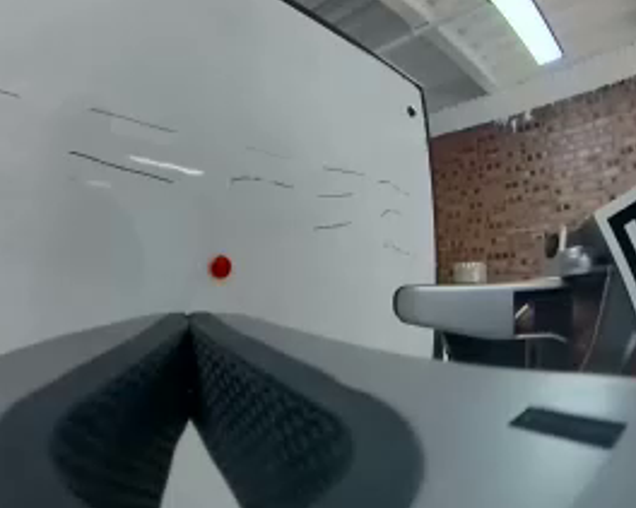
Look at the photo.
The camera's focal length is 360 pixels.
point (497, 213) depth value	11.6 feet
point (140, 217) depth value	1.4 feet
point (495, 121) depth value	11.5 feet
